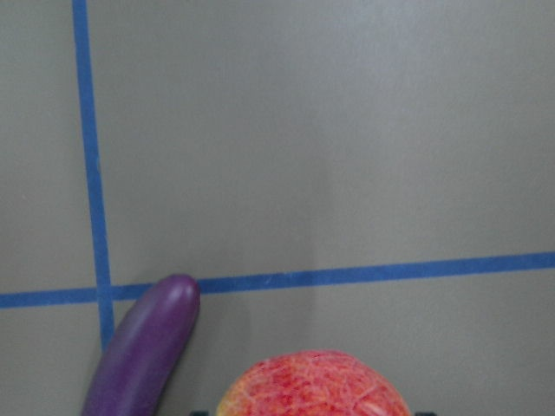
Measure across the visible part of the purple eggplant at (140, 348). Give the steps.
Physical size ~ 4.0 cm
Opposite edges: (113, 336), (175, 364)
Size in pixels = sqrt((175 - 113)**2 + (364 - 336)**2) = 68 px
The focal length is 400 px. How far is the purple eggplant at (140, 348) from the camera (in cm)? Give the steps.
Distance from the camera = focal length * physical size / size in pixels = 400 * 4.0 / 68 = 23.5 cm
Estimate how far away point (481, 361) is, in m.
0.245
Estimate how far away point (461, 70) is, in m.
0.248
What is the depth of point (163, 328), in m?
0.229
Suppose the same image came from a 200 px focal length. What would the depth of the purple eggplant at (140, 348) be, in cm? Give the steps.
Distance from the camera = focal length * physical size / size in pixels = 200 * 4.0 / 68 = 11.8 cm
